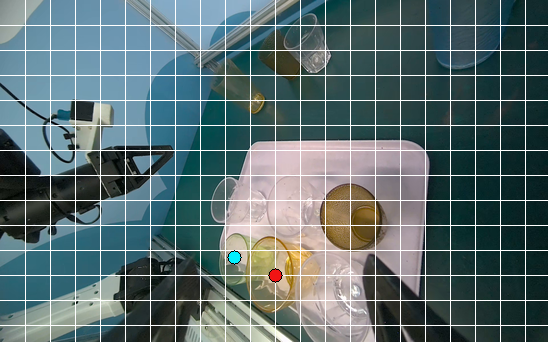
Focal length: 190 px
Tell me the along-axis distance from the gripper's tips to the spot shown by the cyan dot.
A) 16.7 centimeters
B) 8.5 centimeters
A)
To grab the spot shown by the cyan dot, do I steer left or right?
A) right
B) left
B)
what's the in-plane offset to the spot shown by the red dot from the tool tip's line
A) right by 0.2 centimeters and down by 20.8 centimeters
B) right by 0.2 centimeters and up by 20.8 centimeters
A)
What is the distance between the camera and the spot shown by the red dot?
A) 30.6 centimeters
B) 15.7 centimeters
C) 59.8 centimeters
A)
